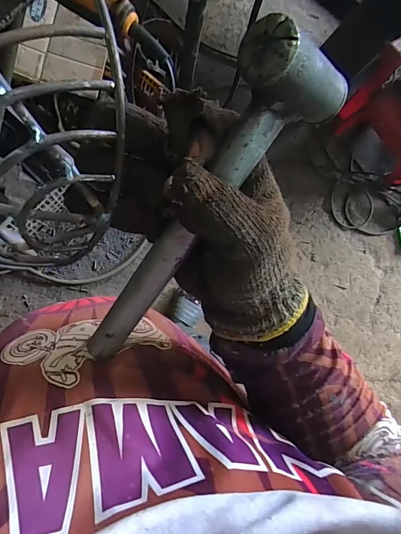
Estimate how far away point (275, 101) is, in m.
0.210
